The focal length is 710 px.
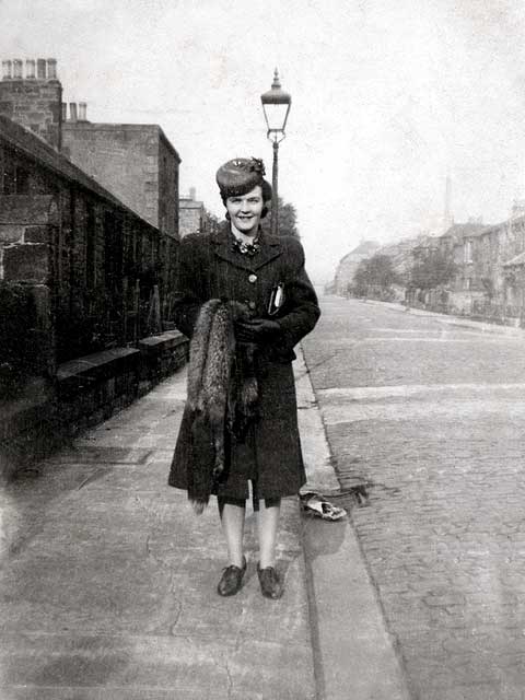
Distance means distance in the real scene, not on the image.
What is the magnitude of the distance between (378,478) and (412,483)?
0.32m

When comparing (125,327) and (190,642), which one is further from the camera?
(125,327)

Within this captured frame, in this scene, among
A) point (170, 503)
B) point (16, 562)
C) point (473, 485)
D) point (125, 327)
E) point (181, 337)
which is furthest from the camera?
point (181, 337)

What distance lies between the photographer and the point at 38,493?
4.85 metres

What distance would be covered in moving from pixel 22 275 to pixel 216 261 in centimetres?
275

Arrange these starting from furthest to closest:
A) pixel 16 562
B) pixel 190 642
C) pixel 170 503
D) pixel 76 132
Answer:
1. pixel 76 132
2. pixel 170 503
3. pixel 16 562
4. pixel 190 642

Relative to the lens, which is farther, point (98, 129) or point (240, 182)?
point (98, 129)

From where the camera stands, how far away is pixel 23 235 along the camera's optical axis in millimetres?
5535

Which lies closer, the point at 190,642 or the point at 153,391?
the point at 190,642

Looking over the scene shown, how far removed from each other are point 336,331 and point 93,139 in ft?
40.4

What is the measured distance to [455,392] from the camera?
11.2 meters

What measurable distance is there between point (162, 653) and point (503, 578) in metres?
2.00

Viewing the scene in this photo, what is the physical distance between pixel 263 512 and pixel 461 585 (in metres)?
1.16

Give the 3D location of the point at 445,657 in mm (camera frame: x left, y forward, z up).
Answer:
(-768, 2994, -1291)

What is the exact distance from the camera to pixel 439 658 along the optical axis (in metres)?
2.99

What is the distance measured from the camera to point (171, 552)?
3836 mm

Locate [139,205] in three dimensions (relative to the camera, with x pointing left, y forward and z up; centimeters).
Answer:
(478, 2775, 563)

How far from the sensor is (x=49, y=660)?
2.70m

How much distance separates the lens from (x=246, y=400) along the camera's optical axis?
126 inches

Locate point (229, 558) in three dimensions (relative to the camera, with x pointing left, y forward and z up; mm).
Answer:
(165, 3525, -1029)

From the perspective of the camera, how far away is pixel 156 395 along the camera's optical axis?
9.90 m

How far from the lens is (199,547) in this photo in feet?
12.9

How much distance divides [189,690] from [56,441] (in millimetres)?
3823
